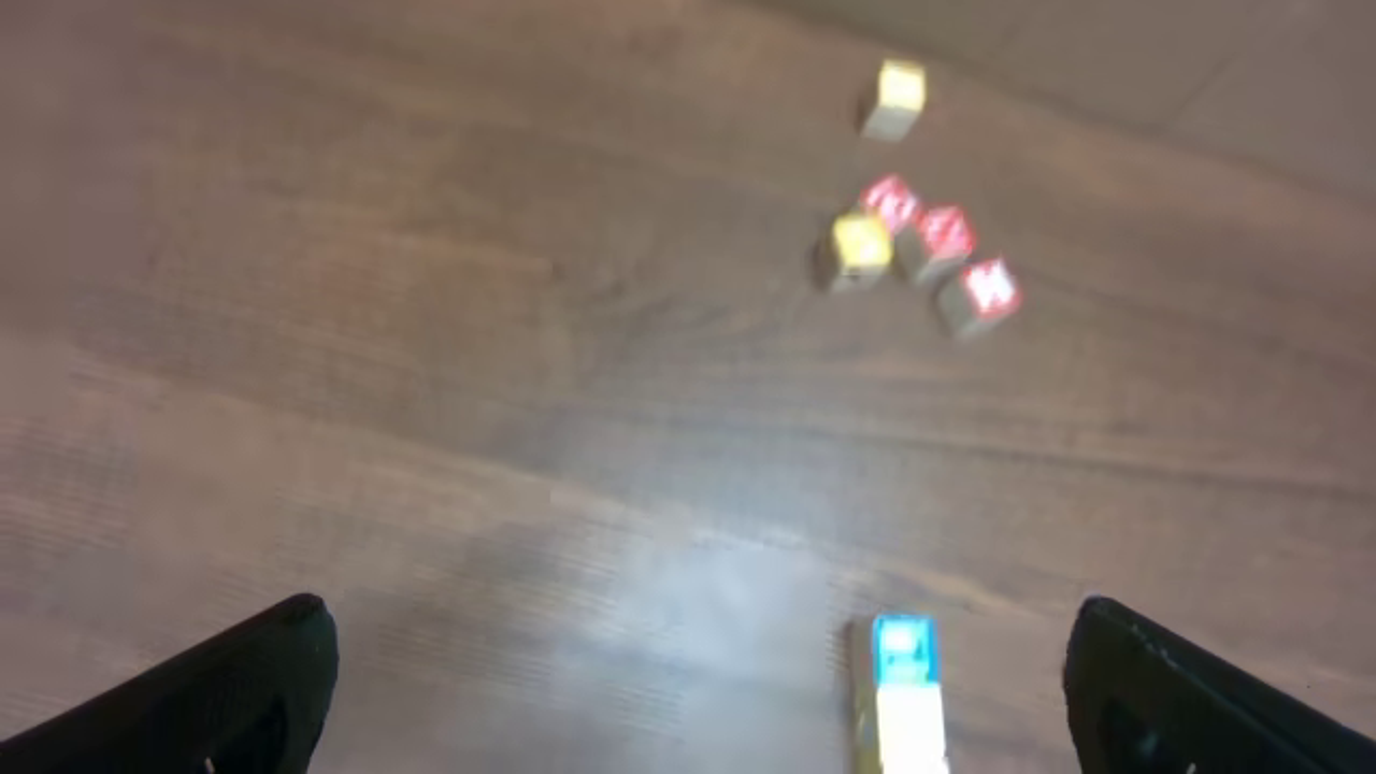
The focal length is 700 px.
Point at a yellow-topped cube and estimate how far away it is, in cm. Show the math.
Pixel: (895, 104)
Edges: (871, 95), (923, 108)
Span in the image = √((923 − 871)² + (108 − 95)²) = 54 px
Real span ≈ 3.4 cm
Depth = focal length × real span / span in the image = 700 × 3.4 / 54 = 44.1 cm
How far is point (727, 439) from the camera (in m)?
0.38
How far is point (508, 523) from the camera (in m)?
0.34
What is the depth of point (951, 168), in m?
0.48
